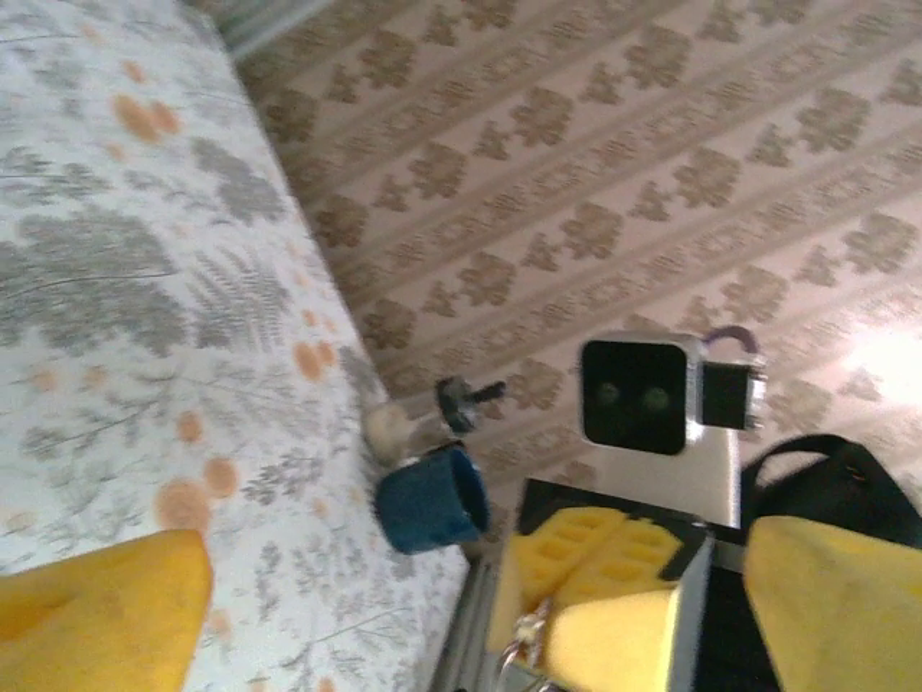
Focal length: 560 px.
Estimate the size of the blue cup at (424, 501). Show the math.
True size ≈ 11.3 cm
Endpoints: (378, 513), (483, 487)
Size in pixels = sqrt((483 - 378)^2 + (513 - 487)^2) = 108 px
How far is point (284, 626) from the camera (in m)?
0.367
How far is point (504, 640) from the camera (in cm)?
13.8
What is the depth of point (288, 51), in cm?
67.6
